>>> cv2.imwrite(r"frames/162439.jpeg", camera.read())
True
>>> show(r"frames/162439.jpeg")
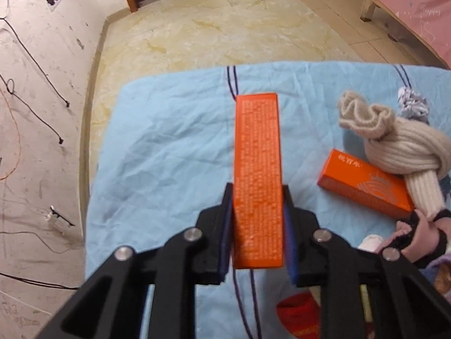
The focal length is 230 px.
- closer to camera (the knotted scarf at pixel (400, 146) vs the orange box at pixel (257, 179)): The orange box
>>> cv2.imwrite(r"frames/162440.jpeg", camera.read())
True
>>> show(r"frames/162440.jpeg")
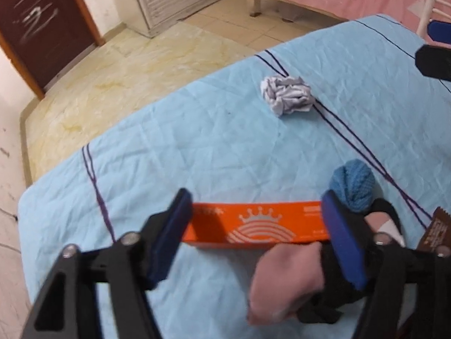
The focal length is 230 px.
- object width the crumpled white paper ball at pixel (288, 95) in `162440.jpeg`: 1.5 in
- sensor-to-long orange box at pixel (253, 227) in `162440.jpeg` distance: 4.6 in
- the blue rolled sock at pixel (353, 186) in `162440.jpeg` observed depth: 4.8 in
